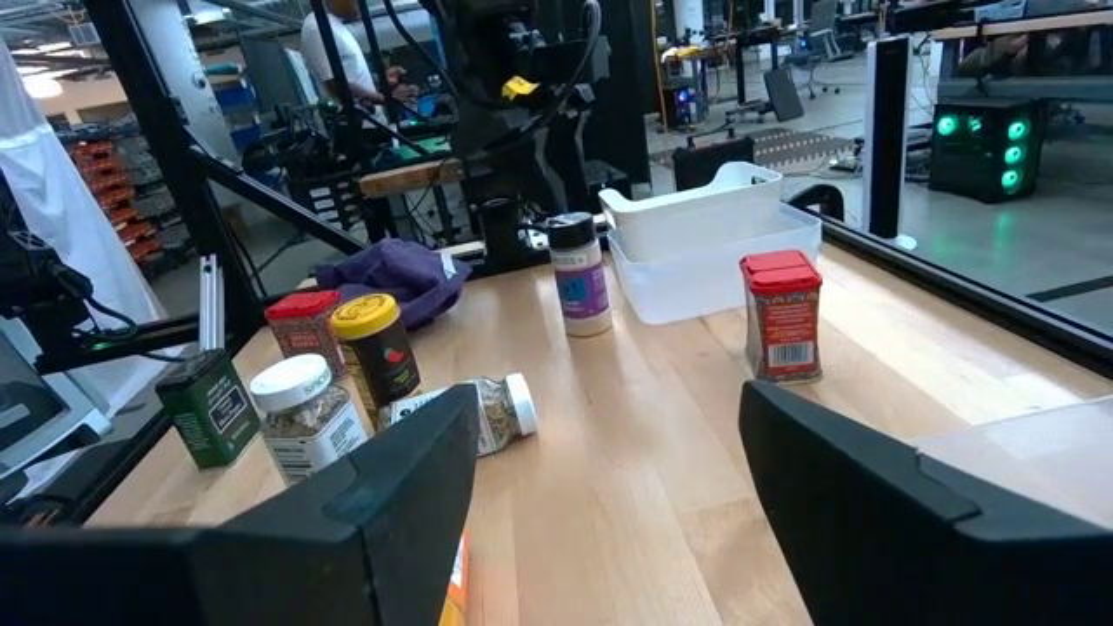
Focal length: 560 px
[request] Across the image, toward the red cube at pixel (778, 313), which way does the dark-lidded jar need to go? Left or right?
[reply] right
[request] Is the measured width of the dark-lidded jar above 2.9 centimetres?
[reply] yes
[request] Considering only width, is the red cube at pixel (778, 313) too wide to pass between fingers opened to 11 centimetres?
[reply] no
